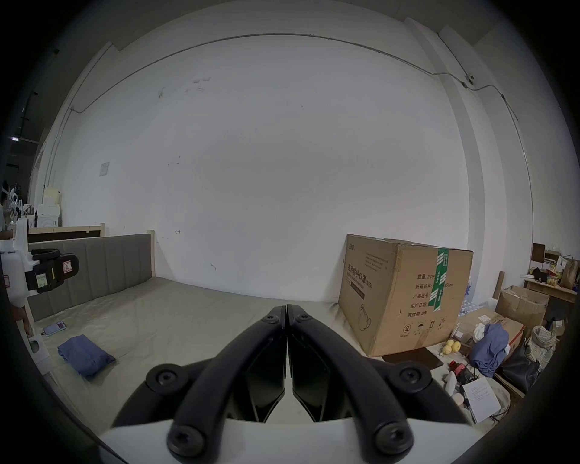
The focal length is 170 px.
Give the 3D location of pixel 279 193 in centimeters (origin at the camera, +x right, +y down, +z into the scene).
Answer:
(-7.1, -26.2, 113.1)

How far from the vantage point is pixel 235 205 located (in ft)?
3.721

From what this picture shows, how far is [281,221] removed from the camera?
113.9cm

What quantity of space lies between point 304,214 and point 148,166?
1.441 metres

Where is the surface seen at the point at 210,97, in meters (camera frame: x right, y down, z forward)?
(-0.699, -1.187, 1.089)

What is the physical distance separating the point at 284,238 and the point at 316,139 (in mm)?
747

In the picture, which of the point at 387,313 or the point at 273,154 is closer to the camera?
the point at 387,313

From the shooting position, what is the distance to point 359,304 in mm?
778

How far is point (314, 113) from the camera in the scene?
3.619 feet

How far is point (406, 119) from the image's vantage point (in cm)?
109.0

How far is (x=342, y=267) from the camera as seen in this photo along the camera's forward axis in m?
1.151

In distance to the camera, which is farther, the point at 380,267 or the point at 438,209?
the point at 438,209

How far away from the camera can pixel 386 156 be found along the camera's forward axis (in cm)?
111.0

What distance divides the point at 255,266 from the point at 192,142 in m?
1.103

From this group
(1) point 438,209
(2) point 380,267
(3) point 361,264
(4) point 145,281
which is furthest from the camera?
(1) point 438,209

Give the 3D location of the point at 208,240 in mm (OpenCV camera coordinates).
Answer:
(-588, 60, 1145)

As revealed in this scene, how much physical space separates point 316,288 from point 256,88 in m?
1.671

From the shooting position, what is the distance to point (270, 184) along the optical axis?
1128 mm

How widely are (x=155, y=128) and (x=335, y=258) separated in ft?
6.477

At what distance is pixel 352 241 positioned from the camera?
3.432ft

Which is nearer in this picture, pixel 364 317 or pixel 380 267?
pixel 380 267

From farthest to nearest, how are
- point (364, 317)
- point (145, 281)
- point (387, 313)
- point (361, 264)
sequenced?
point (145, 281) > point (361, 264) > point (364, 317) > point (387, 313)

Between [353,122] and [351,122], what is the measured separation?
0.021 meters
